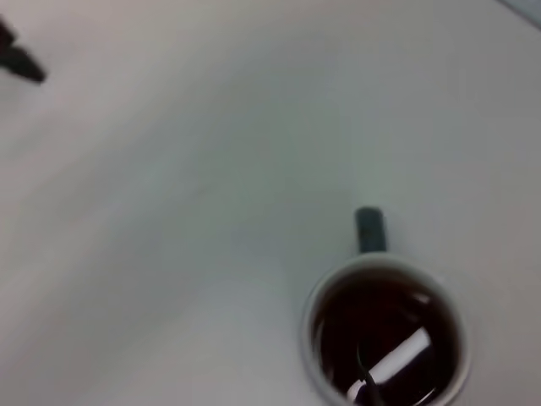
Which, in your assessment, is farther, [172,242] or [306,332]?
[172,242]

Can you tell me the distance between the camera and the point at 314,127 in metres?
0.385

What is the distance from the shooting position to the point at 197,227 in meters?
0.371

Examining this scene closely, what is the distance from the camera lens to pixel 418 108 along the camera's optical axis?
376mm

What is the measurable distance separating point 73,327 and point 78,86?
200mm

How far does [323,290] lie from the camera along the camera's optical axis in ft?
0.842

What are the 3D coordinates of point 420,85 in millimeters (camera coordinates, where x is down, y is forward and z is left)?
(-88, 383, -107)

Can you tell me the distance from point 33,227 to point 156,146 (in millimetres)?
110

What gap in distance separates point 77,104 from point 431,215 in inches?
11.60

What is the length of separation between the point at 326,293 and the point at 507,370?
129 mm

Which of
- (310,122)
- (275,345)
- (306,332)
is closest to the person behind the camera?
(306,332)

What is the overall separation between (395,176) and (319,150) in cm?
5.8

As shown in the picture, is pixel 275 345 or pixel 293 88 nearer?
pixel 275 345

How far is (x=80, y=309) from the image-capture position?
0.362m

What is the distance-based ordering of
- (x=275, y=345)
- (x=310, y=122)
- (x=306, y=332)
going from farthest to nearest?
(x=310, y=122), (x=275, y=345), (x=306, y=332)

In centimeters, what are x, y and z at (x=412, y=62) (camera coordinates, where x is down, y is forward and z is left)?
(-10.8, 39.1, -10.3)

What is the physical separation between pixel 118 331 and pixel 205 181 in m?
0.122

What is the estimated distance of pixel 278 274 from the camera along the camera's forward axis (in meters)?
0.349

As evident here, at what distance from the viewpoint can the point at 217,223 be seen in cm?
36.9

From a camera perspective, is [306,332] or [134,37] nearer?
[306,332]

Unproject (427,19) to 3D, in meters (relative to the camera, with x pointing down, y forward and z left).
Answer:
(-0.144, 0.403, -0.118)

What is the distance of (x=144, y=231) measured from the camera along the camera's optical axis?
0.376 m

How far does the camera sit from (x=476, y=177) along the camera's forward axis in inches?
13.82
